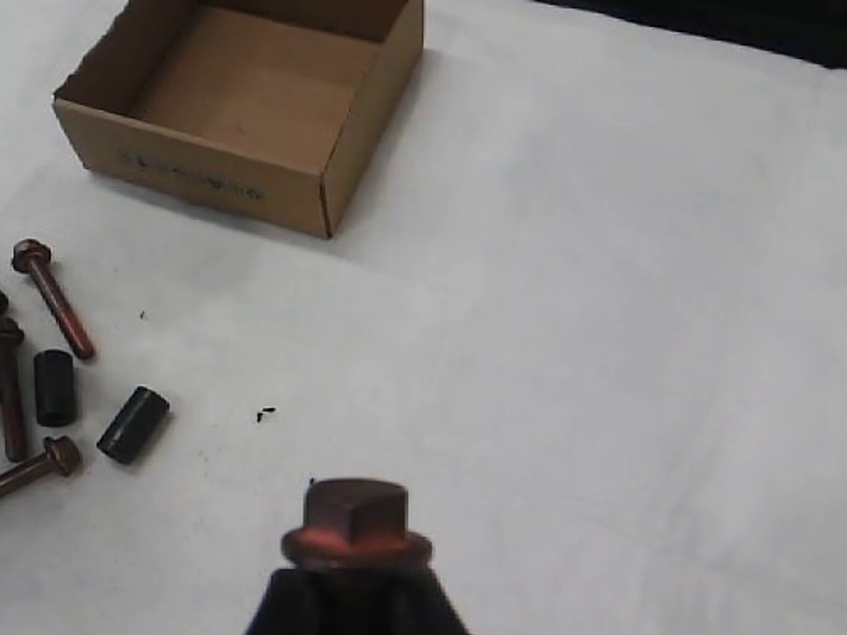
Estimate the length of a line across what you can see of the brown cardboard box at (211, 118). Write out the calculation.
Physical size ~ 17.0 cm
Opposite edges: (60, 118), (388, 118)
Apparent size = 388 - 60 = 328 px
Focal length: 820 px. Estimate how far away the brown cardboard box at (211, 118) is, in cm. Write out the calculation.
Distance = focal length * physical size / apparent size = 820 * 17.0 / 328 = 42.5 cm
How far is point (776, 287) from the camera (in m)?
0.395
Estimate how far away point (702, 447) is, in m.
0.363
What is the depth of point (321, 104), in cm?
46.5
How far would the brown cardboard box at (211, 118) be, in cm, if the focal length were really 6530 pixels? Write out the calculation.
Distance = focal length * physical size / apparent size = 6530 * 17.0 / 328 = 338.4 cm
